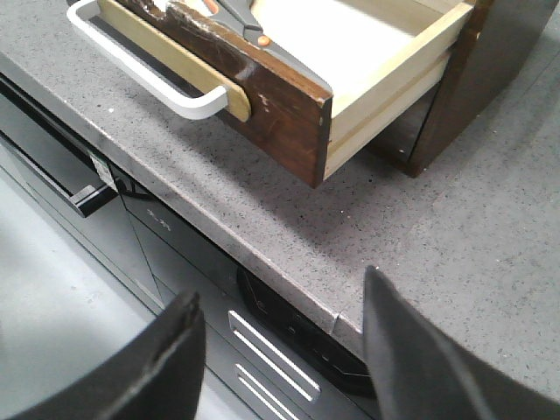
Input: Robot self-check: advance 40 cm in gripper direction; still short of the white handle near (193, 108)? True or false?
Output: False.
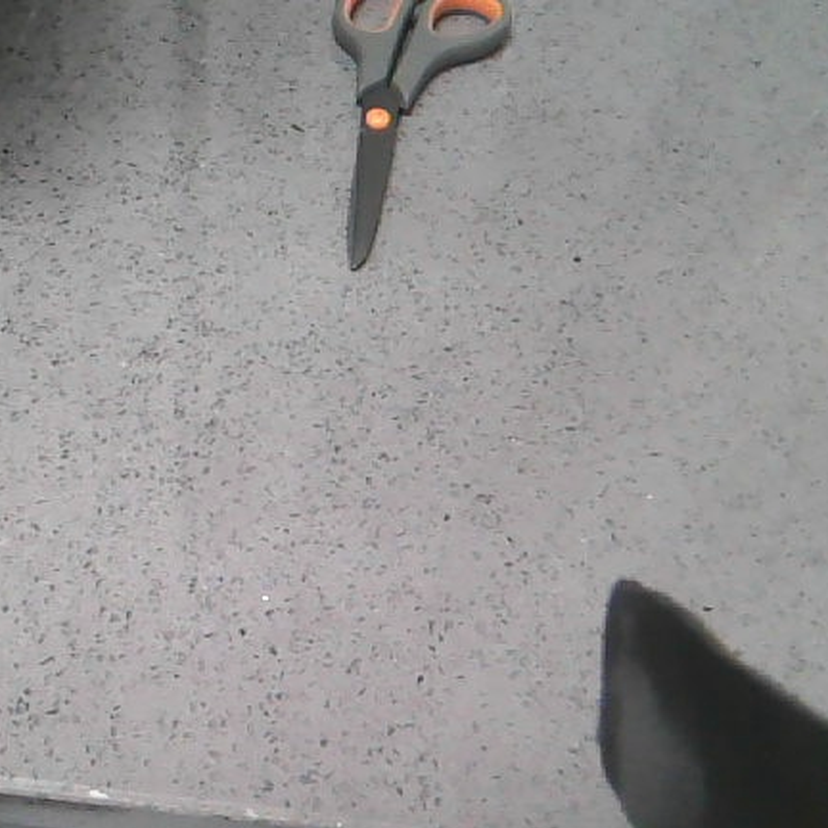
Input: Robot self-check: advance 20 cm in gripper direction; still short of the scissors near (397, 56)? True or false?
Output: True.
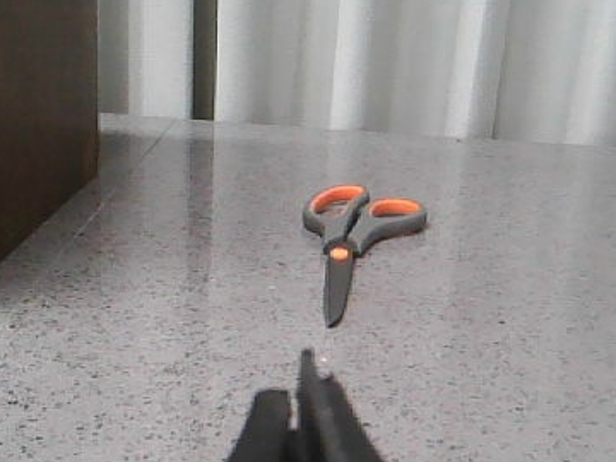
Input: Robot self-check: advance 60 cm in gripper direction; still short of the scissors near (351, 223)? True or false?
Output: False.
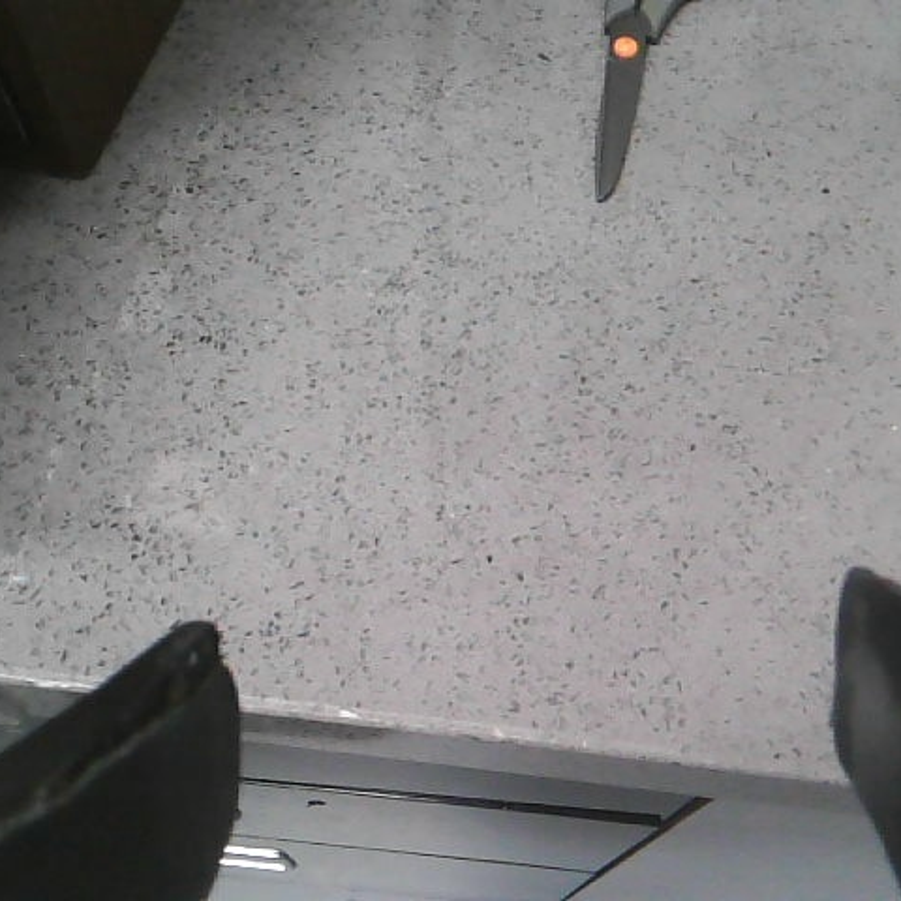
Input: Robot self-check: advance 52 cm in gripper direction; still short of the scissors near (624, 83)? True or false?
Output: False.
